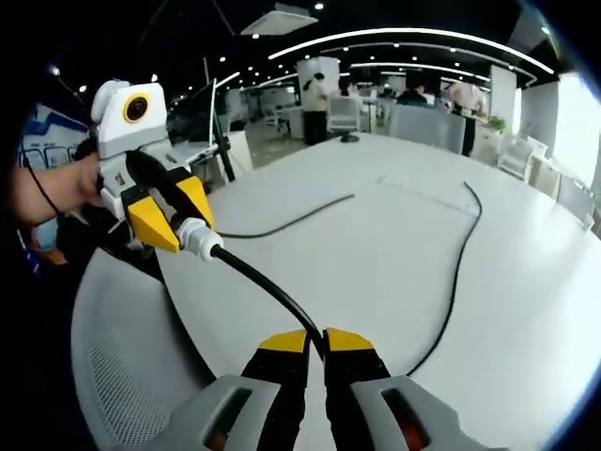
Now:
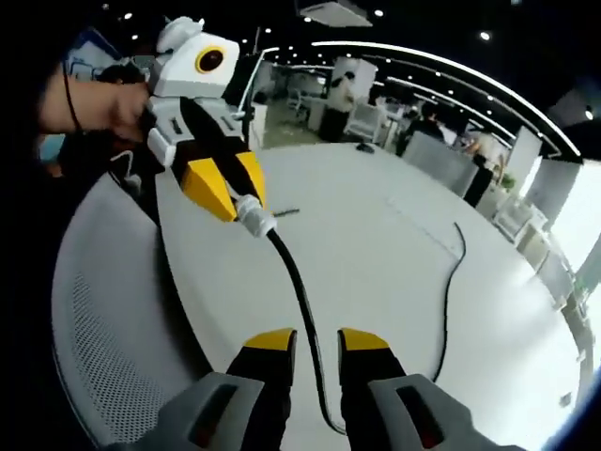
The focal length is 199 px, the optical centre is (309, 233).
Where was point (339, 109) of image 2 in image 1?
[316, 110]
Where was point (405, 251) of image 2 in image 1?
[417, 227]
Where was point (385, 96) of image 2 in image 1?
[355, 83]
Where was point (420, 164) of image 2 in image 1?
[408, 136]
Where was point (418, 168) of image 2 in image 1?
[407, 140]
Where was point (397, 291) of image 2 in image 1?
[419, 273]
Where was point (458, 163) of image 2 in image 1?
[447, 123]
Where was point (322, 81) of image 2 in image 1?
[292, 89]
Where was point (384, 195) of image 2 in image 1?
[380, 177]
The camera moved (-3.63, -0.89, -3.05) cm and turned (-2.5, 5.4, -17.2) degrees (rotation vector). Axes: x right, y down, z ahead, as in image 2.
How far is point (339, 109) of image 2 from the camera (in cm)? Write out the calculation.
Match in image 1: (316, 110)
Lens distortion: too large to triangulate
Depth by eye ≈ 311.0 cm
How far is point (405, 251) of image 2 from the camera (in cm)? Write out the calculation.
Match in image 1: (417, 227)
Lens distortion: too large to triangulate
Depth by eye ≈ 41.8 cm
